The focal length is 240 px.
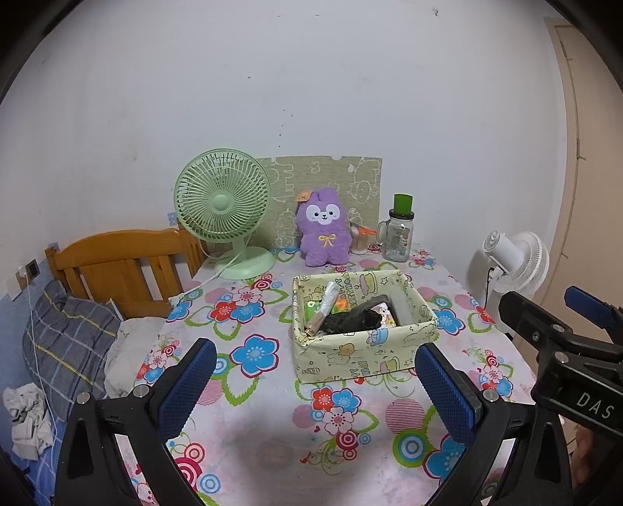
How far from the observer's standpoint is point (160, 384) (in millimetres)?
68

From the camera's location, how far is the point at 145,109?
0.48m

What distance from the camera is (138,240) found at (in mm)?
651

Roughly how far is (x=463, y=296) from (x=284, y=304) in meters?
0.42

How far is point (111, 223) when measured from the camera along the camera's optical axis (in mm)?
631

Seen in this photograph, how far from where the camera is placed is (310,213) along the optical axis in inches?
24.66

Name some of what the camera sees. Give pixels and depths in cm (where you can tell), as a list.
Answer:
- flowered table [273, 448]: 23.3 cm
- fabric box [363, 331]: 28.4 cm
- wooden headboard [120, 268]: 69.3 cm
- purple plush toy [322, 230]: 61.5 cm
- glass jar [399, 235]
- green desk fan [223, 212]: 46.2 cm

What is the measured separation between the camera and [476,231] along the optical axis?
77.4cm

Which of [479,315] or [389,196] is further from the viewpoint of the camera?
[389,196]

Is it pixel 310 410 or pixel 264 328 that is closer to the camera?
pixel 310 410

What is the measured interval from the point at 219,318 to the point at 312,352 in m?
0.26

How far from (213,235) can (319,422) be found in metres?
0.43

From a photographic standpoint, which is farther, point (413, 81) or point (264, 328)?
point (413, 81)

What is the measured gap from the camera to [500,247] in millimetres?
624

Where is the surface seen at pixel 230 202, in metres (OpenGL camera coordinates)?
(-0.172, 0.143, -0.456)

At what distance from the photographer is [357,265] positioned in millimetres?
638

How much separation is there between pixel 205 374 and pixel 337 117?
0.69 m

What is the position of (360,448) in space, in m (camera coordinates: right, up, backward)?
(0.056, -0.215, -0.230)
